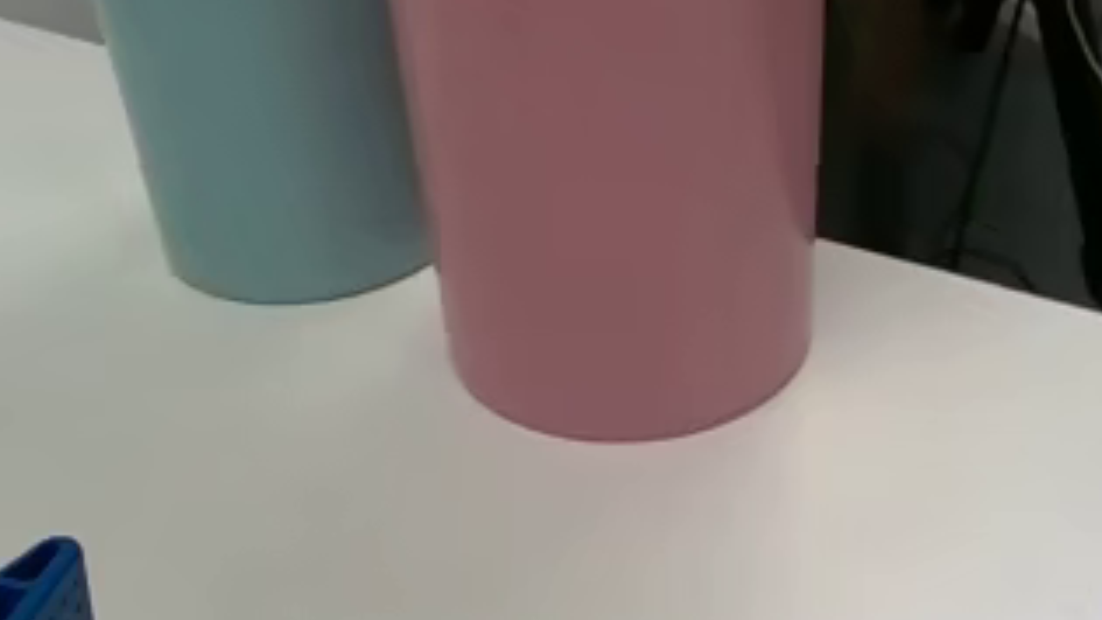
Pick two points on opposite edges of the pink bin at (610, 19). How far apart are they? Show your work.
Actual span ≈ 14.1 cm
Edge pixels: (407, 87), (816, 87)
Span in pixels = 816 - 407 = 409 px
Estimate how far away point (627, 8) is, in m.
0.418
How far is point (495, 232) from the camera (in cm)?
47.6
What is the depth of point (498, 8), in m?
0.424
